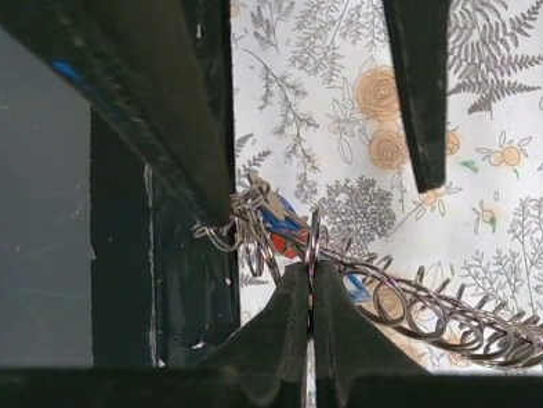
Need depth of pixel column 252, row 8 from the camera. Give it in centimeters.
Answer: 42.3 centimeters
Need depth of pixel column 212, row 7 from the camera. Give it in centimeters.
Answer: 43.8 centimeters
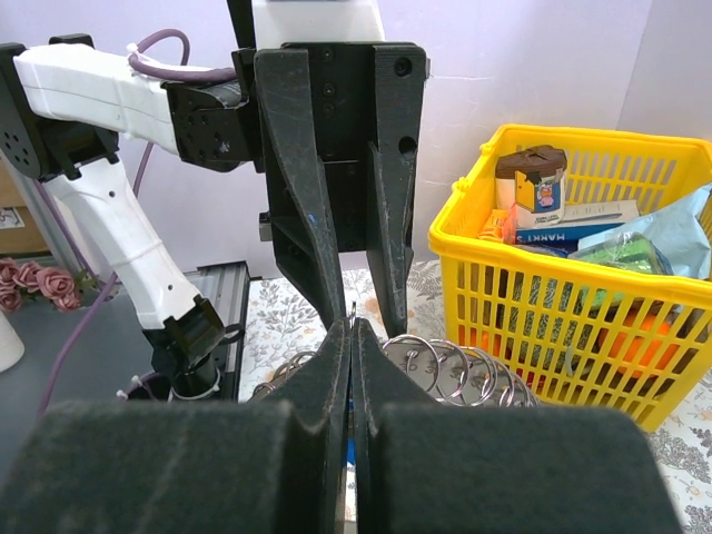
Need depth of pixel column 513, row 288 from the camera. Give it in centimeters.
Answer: 47.5 centimeters
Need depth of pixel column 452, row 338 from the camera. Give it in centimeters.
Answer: 56.5 centimeters
